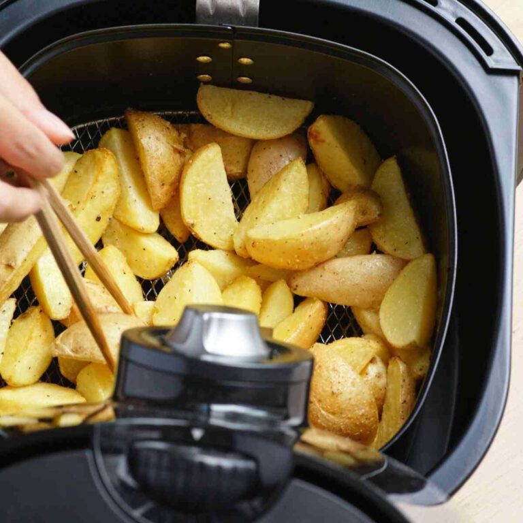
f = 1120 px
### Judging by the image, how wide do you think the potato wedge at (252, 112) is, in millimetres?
Approximately 25 millimetres.

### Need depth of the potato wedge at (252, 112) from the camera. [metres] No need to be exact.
0.63 metres.

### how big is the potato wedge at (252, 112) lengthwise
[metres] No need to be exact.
About 0.06 metres.

